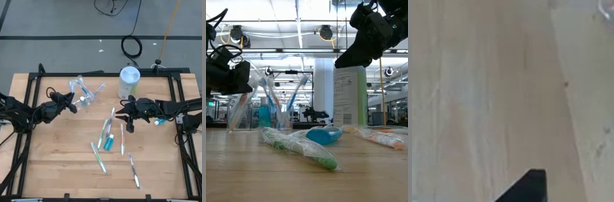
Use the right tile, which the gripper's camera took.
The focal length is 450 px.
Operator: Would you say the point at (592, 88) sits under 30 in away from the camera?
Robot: Yes.
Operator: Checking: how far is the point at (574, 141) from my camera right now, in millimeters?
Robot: 303 mm.
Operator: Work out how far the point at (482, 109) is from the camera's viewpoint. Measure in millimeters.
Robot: 324 mm.
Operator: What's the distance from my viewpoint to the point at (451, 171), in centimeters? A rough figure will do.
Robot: 29 cm.
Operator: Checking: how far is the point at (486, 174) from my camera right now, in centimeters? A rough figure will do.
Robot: 29 cm.
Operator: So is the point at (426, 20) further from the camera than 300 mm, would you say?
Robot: Yes.
